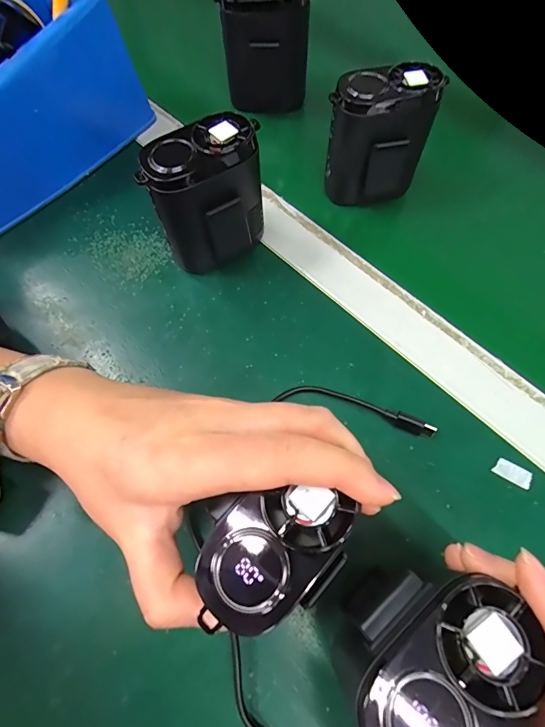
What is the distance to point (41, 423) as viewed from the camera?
0.172 metres

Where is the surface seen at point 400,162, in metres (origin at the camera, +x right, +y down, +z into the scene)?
(0.091, -0.144, 0.286)

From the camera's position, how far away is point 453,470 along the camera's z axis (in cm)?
22.6

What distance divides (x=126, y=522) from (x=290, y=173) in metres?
0.435

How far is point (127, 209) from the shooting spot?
12.19 inches

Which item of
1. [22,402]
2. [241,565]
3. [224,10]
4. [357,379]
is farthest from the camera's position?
[224,10]

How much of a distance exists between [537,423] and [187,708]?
237mm

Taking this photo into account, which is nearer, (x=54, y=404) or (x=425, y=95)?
(x=54, y=404)

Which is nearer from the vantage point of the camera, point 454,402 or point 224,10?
point 454,402

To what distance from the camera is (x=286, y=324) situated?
10.48 inches

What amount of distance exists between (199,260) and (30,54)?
17.4 cm

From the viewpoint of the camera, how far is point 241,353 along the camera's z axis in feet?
0.848

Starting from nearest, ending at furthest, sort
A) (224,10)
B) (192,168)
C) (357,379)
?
(192,168), (357,379), (224,10)

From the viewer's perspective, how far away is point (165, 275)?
28.6 cm

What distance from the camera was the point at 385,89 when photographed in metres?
0.249

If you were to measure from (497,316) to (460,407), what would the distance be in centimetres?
44.3

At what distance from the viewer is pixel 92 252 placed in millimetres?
296

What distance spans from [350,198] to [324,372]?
0.479 feet

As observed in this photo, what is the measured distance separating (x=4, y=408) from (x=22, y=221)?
203mm

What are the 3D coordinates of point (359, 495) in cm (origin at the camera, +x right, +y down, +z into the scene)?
(3.0, 4.5, 13.6)

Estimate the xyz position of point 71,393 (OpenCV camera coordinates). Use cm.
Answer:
(-9.0, 1.4, 18.0)

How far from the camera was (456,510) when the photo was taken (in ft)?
0.713

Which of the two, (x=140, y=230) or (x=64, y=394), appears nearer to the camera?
(x=64, y=394)
